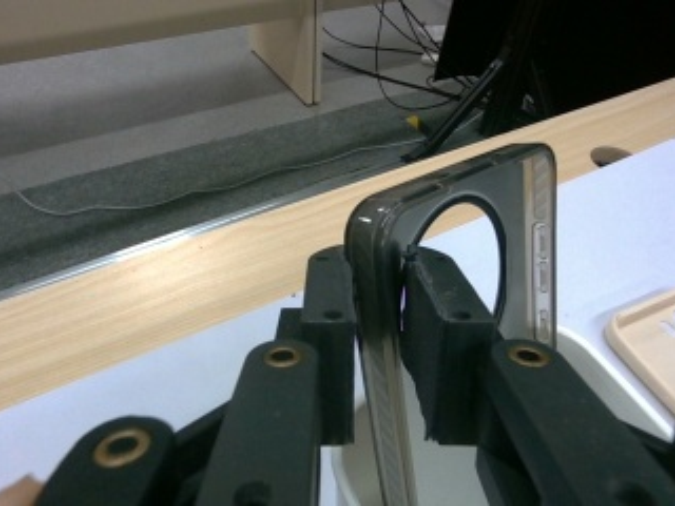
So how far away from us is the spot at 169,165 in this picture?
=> 146 centimeters from the camera.
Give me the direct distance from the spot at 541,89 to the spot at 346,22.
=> Looks like 121 centimeters.
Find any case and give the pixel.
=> 524,209
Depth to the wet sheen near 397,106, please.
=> This image doesn't seem to have a wet sheen in it.
